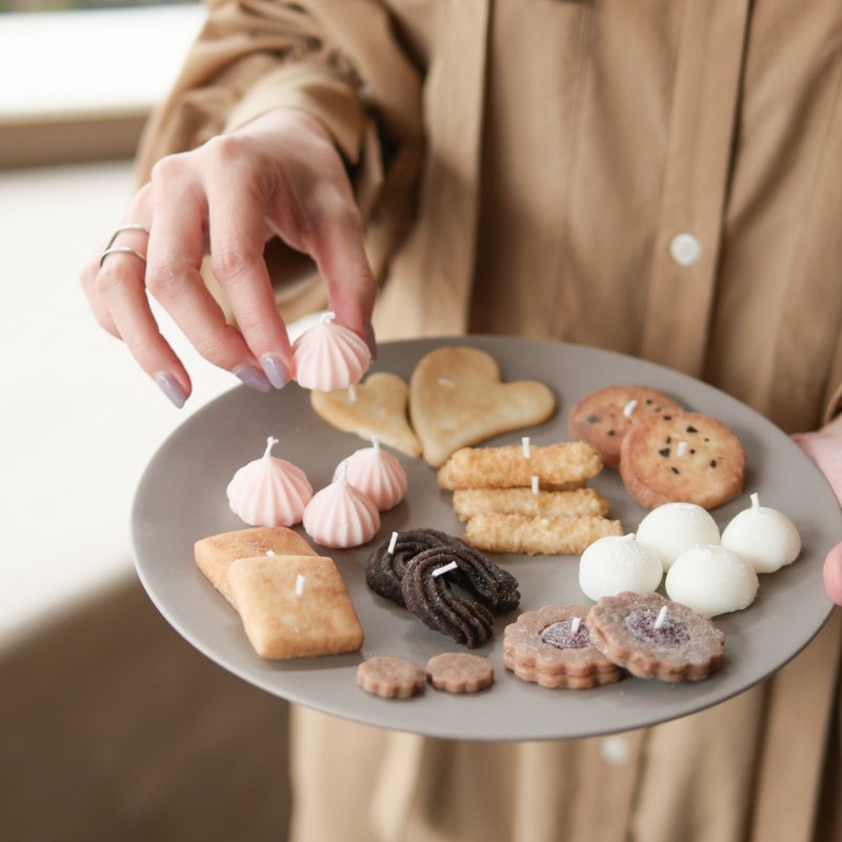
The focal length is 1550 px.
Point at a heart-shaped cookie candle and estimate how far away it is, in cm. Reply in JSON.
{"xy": [469, 401], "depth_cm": 59.2}
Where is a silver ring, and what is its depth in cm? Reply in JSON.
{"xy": [123, 248], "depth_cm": 51.3}
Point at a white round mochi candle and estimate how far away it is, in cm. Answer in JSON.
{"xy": [763, 537], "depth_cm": 50.1}
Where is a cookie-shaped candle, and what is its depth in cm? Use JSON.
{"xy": [656, 637], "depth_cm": 46.8}
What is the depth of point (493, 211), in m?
0.629
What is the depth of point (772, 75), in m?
0.554
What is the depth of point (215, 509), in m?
0.530
